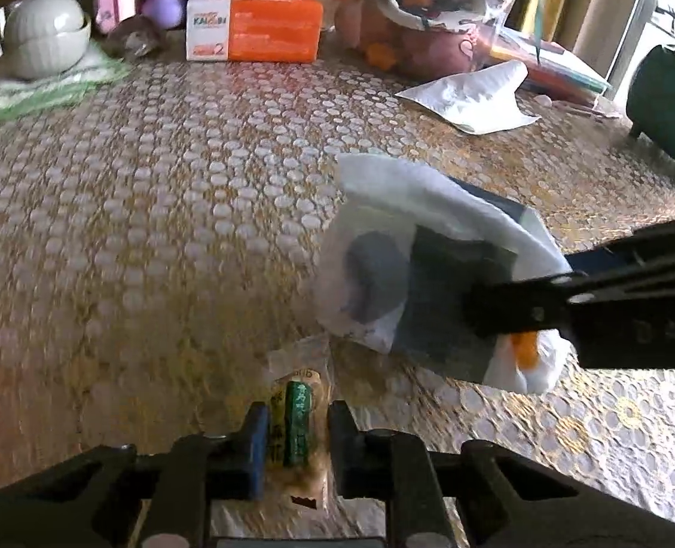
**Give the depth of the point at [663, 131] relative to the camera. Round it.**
18 inches

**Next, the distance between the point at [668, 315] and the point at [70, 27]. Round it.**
18 inches

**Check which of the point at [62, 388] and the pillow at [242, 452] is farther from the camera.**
This photo doesn't show any pillow.

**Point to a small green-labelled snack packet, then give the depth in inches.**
[298, 431], 5 inches

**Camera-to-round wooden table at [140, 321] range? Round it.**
No round wooden table in view, so I can't say.

